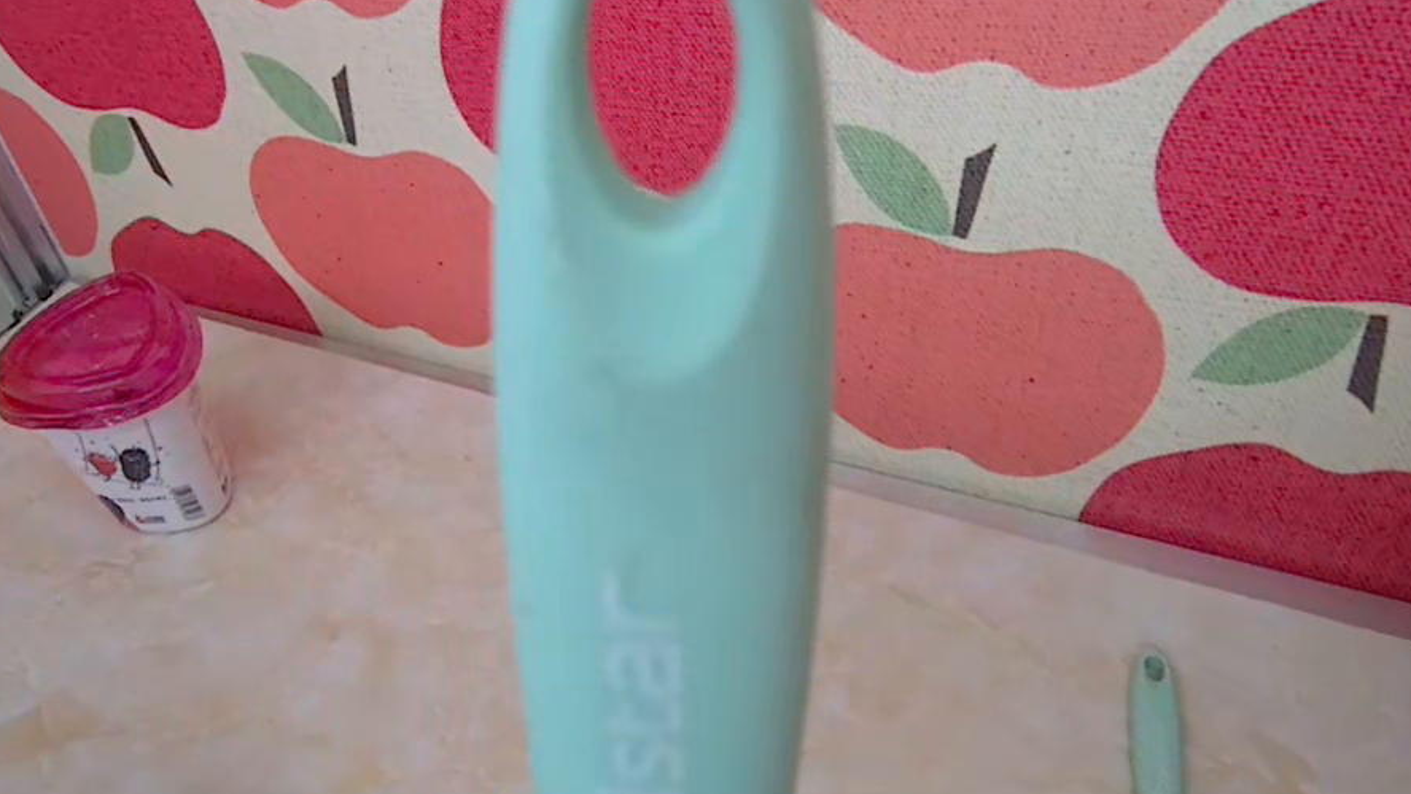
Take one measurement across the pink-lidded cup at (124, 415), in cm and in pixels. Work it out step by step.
Physical size ≈ 9.1 cm
Edges: (77, 470), (200, 329)
Size in the image = sqrt((200 - 77)^2 + (470 - 329)^2) = 187 px
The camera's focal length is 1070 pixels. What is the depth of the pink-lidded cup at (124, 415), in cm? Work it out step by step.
Depth = focal length * physical size / size in the image = 1070 * 9.1 / 187 = 52.1 cm
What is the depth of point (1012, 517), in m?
0.549
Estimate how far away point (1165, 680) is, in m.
0.454
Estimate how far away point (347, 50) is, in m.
0.561
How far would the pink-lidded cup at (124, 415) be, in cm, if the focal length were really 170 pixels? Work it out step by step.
Depth = focal length * physical size / size in the image = 170 * 9.1 / 187 = 8.3 cm
